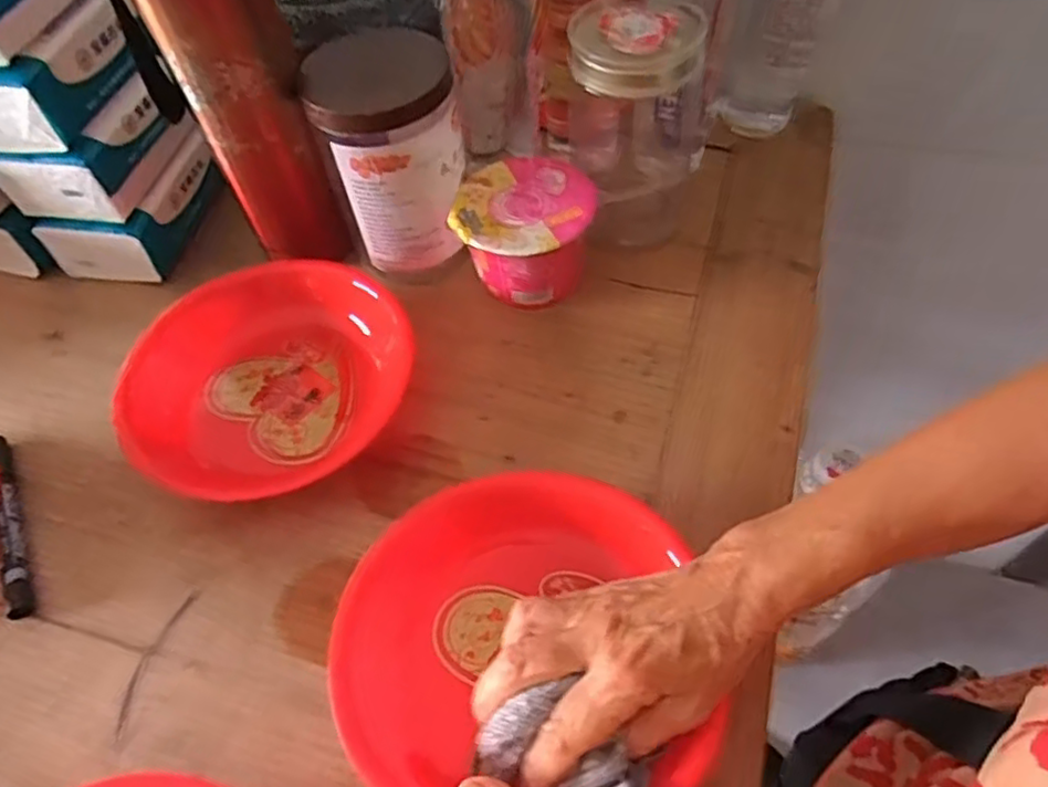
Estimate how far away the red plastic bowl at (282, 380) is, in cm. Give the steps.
Endpoints: (116, 380), (410, 380)
Actual span ≈ 20.1 cm
Span in pixels = 410 − 116 = 294 px
Focal length ≈ 720 px
Distance = focal length × actual span / span in pixels = 720 × 20.1 / 294 = 49.2 cm
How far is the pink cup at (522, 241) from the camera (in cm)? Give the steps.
Endpoints: (524, 156), (524, 308)
Actual span ≈ 11.1 cm
Span in pixels = 308 − 156 = 152 px
Distance = focal length × actual span / span in pixels = 720 × 11.1 / 152 = 52.6 cm
